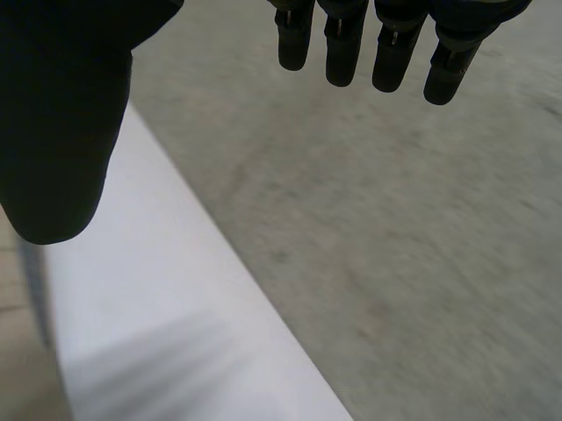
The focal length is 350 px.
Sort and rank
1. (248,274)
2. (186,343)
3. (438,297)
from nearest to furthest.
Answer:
(186,343) → (438,297) → (248,274)

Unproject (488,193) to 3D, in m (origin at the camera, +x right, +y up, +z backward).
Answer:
(0.334, 0.023, -0.545)

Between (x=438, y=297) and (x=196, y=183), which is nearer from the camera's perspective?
(x=438, y=297)

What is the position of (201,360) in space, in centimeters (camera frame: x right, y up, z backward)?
(-10.4, -20.9, -46.9)

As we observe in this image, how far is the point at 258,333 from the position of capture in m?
0.583

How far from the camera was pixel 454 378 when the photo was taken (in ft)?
1.813

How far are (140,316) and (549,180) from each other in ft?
2.035

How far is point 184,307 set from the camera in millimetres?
510

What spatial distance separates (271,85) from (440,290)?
490mm

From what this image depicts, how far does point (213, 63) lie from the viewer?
29.35 inches

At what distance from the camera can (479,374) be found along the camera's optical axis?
0.540 m

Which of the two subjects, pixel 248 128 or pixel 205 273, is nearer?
pixel 205 273

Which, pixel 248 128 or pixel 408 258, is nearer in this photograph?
pixel 408 258

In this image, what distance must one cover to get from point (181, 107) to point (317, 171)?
0.350 m

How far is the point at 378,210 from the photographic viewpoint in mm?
606

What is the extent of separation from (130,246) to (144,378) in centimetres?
18.9

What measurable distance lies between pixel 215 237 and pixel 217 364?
26.5cm

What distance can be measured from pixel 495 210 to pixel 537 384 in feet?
0.869

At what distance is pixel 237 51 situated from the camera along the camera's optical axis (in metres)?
0.726

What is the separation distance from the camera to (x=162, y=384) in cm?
41.1

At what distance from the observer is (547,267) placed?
0.512 m

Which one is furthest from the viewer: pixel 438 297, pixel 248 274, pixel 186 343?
pixel 248 274

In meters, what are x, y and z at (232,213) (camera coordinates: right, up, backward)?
(-0.094, -0.012, -0.711)
